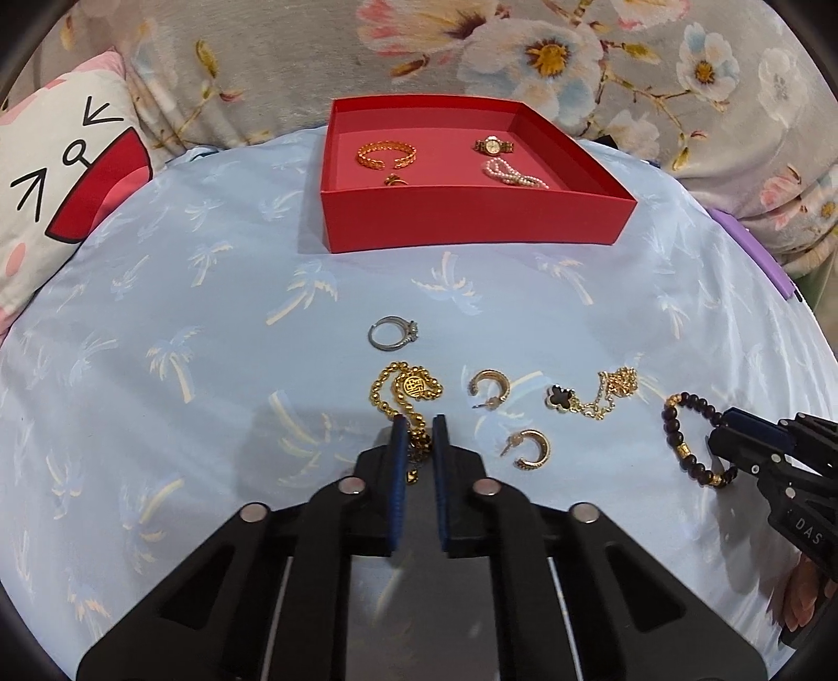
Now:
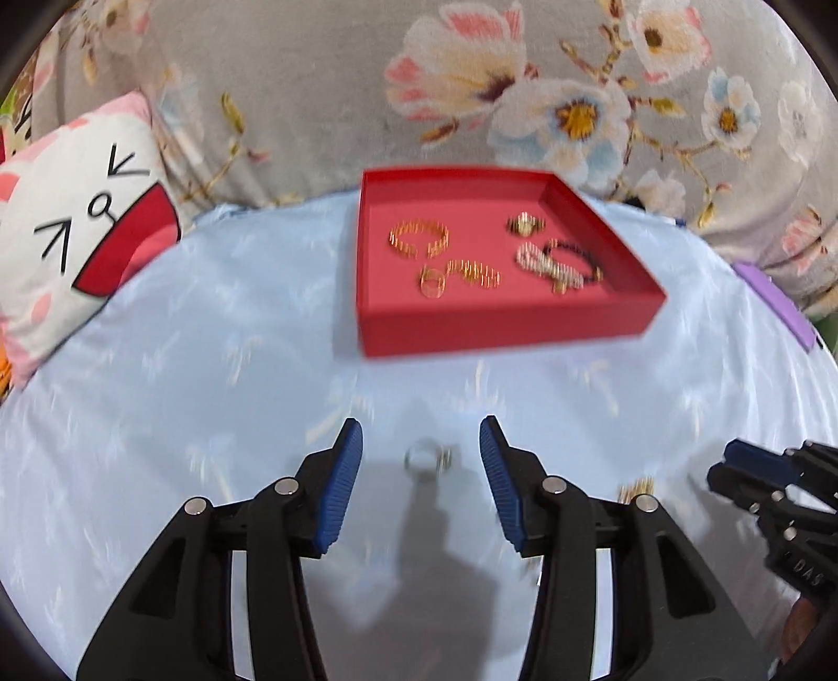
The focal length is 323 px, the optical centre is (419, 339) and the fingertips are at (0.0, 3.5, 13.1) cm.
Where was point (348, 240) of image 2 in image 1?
[317, 160]
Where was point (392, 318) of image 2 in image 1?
[355, 199]
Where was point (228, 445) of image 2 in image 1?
[190, 337]
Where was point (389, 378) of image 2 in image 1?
[353, 264]
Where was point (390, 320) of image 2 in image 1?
[353, 202]
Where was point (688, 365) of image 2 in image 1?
[663, 277]
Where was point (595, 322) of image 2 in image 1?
[564, 223]
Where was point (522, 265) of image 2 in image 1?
[490, 174]
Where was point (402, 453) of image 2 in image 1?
[365, 329]
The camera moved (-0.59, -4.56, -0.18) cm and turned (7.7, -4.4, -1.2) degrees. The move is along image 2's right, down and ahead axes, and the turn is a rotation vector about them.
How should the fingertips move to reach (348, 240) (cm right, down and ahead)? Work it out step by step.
Same point in image 1: (317, 160)
Lens distortion: too large to triangulate
Depth by eye ≈ 33.2 cm
Right of the camera ≈ -7.7 cm
Down from the camera ≈ -10.7 cm
From the fingertips = (right, down, depth) − fingertips = (-7.7, -10.7, 33.2) − (0.0, 3.5, 13.1) = (-7.7, -14.2, 20.1) cm
Between the fingers? no
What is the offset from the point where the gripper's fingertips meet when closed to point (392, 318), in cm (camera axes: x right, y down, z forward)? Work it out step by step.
Same point in image 1: (355, 199)
Lens distortion: too large to triangulate
Depth by eye ≈ 18.9 cm
Right of the camera = (x − centre x) × depth / focal length = (392 − 419) × 18.9 / 323 = -1.6 cm
Down from the camera = (y − centre y) × depth / focal length = (318 − 339) × 18.9 / 323 = -1.2 cm
From the fingertips = (right, down, depth) − fingertips = (-1.6, -1.2, 18.9) − (0.0, 3.5, 13.1) = (-1.6, -4.7, 5.8) cm
Between the fingers? no
